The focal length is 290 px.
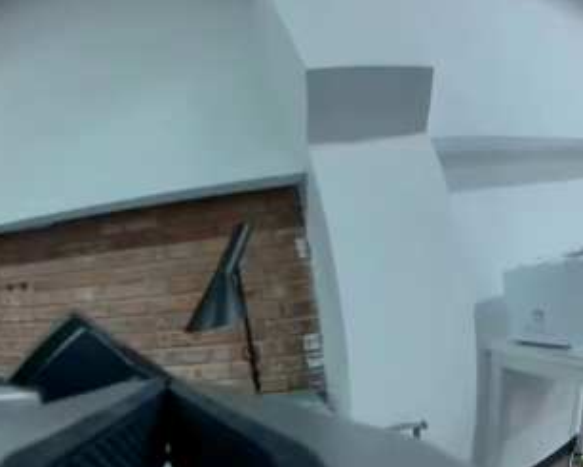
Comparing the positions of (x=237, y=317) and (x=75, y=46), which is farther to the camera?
(x=75, y=46)

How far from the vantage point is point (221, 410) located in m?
0.084

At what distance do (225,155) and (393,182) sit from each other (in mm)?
488

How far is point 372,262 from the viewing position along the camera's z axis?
0.800 metres

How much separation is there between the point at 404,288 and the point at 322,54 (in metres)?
0.641

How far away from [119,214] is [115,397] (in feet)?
3.074

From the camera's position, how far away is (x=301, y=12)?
754 millimetres

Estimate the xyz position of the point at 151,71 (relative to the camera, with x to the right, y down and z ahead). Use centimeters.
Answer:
(-44.2, -57.9, 84.1)

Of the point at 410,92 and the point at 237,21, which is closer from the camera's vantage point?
the point at 410,92

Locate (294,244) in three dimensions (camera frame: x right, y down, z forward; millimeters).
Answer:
(10, 37, 962)

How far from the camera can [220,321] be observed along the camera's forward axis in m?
0.583

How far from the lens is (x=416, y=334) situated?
0.787 m

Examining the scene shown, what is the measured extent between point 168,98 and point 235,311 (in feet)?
2.336

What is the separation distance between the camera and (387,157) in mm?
876

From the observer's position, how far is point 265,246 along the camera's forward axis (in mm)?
941

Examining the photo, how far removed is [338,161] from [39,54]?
1.249 metres

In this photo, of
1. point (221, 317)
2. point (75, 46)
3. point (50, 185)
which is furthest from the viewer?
point (75, 46)

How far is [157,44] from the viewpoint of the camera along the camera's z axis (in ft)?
2.857

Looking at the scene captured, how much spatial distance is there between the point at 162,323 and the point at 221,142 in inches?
23.67

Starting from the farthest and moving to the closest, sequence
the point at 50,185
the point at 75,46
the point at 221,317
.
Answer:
1. the point at 75,46
2. the point at 50,185
3. the point at 221,317

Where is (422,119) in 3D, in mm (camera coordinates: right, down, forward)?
(415, -340, 893)

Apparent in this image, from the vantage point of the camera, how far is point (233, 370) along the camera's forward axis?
842 millimetres

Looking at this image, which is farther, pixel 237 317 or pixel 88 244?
pixel 88 244
